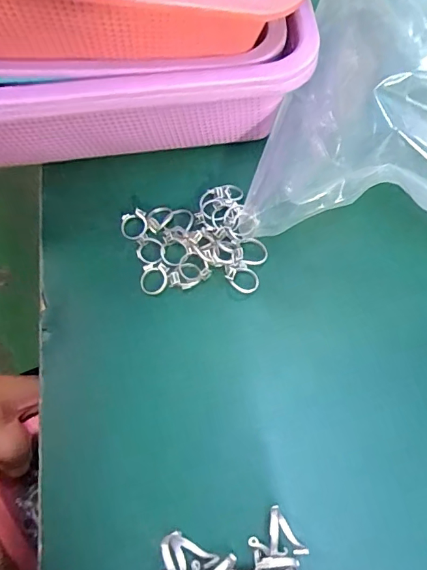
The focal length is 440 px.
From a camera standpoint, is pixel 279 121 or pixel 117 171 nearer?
pixel 279 121

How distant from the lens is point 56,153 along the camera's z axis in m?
0.342

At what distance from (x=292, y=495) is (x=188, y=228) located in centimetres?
18.5

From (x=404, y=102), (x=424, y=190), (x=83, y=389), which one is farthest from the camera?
(x=83, y=389)

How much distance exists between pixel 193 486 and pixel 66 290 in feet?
0.497

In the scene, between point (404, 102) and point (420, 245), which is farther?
point (420, 245)

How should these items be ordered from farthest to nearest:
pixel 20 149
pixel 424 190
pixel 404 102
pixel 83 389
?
pixel 20 149
pixel 83 389
pixel 424 190
pixel 404 102

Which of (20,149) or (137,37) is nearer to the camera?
(137,37)

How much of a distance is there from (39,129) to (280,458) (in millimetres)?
256

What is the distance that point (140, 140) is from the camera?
331mm

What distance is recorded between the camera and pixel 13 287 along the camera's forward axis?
118.8cm

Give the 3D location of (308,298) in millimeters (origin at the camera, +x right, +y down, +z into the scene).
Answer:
(67, 8, 296)

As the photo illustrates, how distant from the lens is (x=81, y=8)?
22.2 centimetres

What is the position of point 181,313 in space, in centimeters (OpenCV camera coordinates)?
(-1.8, 1.8, 30.6)

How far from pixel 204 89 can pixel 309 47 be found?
73mm

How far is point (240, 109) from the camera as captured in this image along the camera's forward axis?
0.955ft

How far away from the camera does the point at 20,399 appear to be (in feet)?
1.216

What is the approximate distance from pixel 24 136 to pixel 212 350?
18.6cm

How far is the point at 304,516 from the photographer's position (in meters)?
0.248

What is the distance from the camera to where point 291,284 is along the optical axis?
30.0cm

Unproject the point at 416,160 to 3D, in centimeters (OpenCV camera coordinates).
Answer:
(11.2, -6.8, 22.4)

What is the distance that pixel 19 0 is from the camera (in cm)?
21.8

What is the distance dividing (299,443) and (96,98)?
9.31 inches
